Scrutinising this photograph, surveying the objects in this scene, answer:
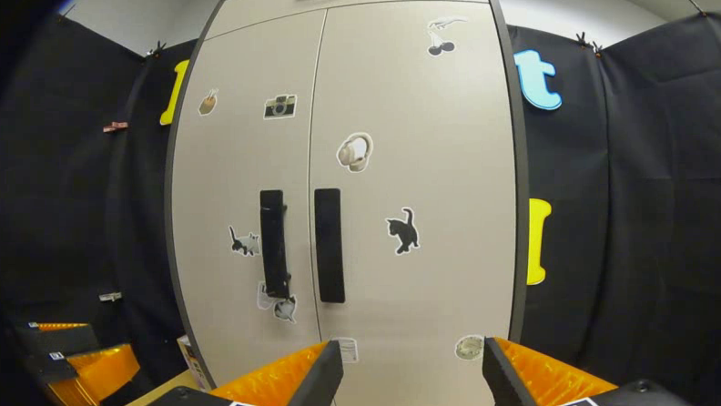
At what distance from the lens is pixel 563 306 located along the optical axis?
2.364 feet

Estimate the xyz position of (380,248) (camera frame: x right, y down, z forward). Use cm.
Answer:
(2.3, 6.1, 34.4)

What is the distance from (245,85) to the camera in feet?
1.232

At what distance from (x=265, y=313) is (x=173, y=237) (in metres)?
0.198

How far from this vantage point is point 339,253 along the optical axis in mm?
326

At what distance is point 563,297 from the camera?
722mm

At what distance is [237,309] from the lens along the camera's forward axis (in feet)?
1.257

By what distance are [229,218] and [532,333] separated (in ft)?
3.053

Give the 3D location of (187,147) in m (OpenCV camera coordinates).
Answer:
(-0.271, -0.096, 0.386)

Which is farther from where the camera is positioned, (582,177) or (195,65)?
(582,177)

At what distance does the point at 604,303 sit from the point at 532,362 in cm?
92.1

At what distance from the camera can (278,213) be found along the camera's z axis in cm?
33.2

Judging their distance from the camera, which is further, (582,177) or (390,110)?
(582,177)

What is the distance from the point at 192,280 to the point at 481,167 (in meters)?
0.447

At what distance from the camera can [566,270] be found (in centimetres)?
72.3

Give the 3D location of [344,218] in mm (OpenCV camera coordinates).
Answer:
(-20, 20, 351)

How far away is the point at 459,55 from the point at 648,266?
831 millimetres

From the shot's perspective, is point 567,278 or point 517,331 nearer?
point 517,331

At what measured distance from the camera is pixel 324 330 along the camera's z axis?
36.2cm

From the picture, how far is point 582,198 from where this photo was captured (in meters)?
0.721

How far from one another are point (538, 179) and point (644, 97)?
0.557 metres
